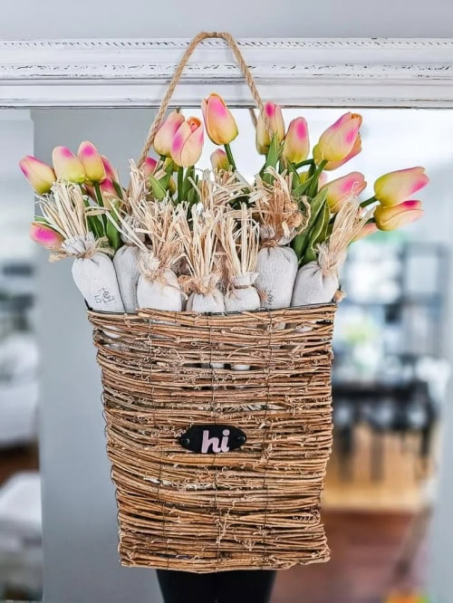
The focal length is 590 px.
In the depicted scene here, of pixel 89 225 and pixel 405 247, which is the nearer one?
pixel 89 225

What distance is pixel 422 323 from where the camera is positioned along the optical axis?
34.2 inches

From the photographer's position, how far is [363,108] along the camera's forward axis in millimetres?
845

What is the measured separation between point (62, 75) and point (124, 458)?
1.77ft

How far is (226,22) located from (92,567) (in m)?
0.83

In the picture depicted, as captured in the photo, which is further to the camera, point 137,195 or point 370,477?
point 370,477

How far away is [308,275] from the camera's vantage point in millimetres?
660

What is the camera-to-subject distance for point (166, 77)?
84cm

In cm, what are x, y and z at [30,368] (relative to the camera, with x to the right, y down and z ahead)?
(-30, 10, 90)

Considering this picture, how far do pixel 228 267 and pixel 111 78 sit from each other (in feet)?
1.26

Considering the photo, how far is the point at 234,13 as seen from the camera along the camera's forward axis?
0.84m

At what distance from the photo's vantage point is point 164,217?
620 millimetres

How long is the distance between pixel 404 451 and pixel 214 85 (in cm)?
60

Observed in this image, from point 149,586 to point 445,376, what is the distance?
547 mm

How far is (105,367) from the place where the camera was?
2.28ft

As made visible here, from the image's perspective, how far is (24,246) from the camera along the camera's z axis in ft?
2.93

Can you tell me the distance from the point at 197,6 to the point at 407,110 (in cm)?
33

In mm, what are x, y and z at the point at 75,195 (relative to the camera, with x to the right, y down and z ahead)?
(-168, -119, 657)

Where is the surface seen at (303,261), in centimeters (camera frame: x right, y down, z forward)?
(9, -5, 68)

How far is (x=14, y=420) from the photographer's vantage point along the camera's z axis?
91 cm

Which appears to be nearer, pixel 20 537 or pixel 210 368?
pixel 210 368
